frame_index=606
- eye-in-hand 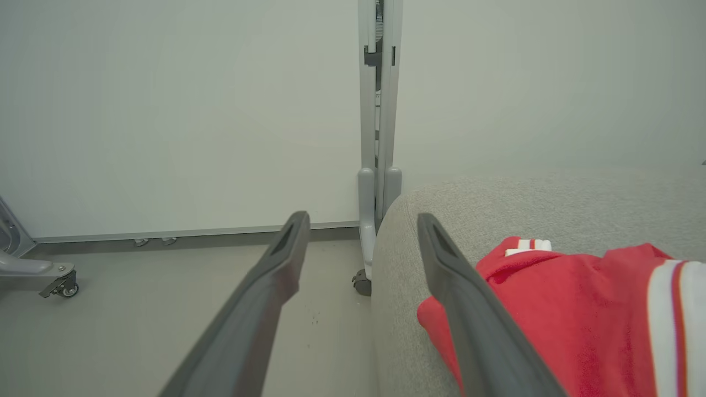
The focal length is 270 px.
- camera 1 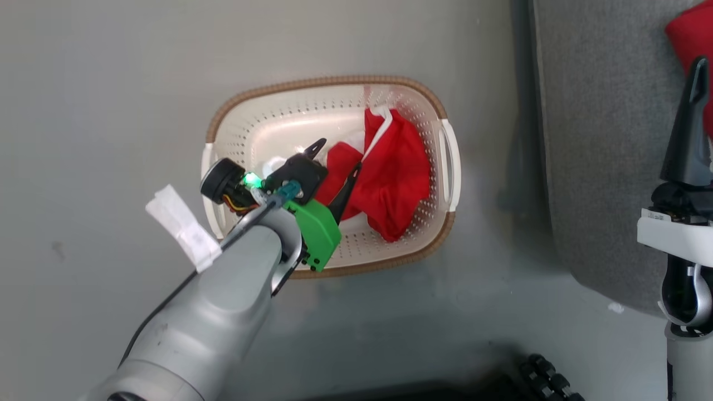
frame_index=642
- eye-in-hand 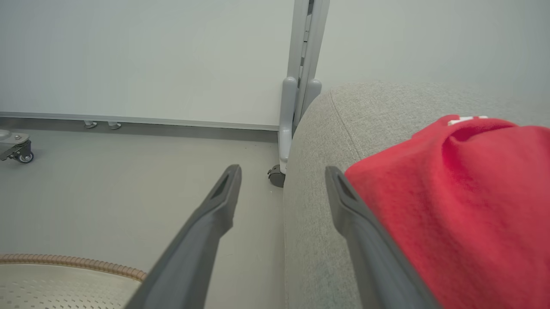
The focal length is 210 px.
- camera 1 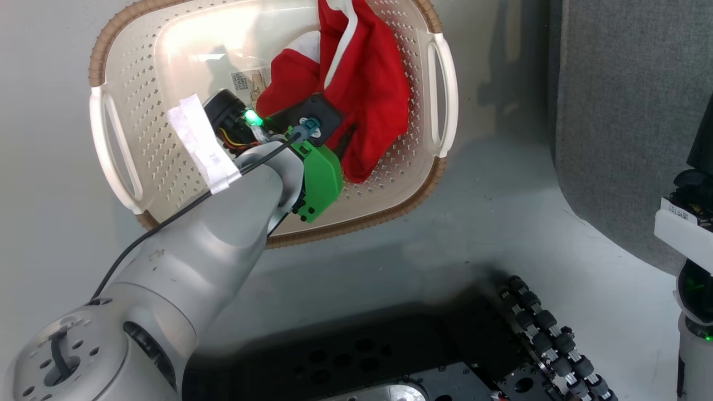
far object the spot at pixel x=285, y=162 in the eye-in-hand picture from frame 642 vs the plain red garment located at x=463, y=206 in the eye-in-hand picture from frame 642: The spot at pixel x=285, y=162 in the eye-in-hand picture from frame 642.
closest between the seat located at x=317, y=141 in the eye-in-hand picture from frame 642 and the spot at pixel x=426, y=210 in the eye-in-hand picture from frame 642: The spot at pixel x=426, y=210 in the eye-in-hand picture from frame 642.
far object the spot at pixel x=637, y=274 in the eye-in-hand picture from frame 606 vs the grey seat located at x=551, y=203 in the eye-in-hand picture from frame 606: The grey seat located at x=551, y=203 in the eye-in-hand picture from frame 606.
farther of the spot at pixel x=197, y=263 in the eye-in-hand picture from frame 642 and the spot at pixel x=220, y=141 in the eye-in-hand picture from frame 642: The spot at pixel x=220, y=141 in the eye-in-hand picture from frame 642.
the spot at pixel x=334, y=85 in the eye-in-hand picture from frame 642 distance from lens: 0.60m.
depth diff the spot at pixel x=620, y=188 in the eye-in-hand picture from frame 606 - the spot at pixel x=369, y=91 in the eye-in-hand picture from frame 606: -0.28m.
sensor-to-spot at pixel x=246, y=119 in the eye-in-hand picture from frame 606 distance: 0.60m.
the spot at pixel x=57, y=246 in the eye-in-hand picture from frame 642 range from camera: 0.41m.
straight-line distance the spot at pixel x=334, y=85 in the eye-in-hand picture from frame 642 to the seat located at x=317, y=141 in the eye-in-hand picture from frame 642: 0.41m.
